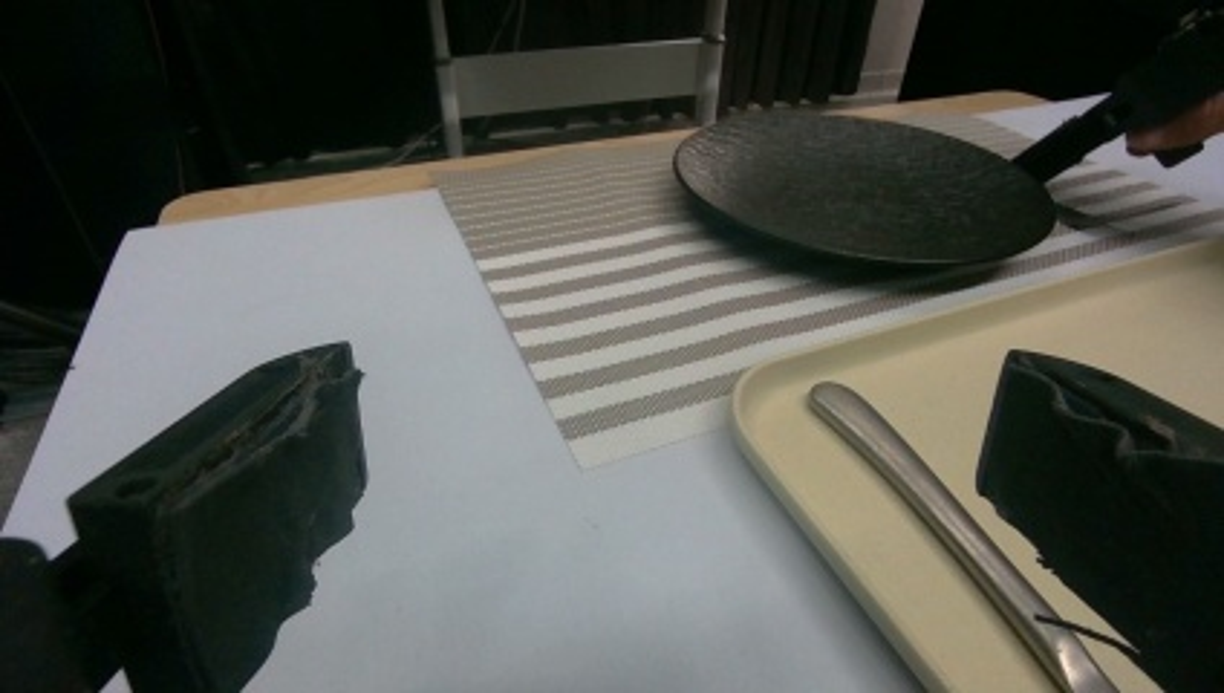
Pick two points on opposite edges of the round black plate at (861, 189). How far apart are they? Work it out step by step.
Physical size ~ 20.2 cm
Edge pixels: (675, 164), (1053, 214)
Apparent size = sqrt((1053 - 675)**2 + (214 - 164)**2) = 381 px
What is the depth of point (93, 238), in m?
1.05
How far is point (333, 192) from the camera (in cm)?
42.3
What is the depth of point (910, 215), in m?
0.35
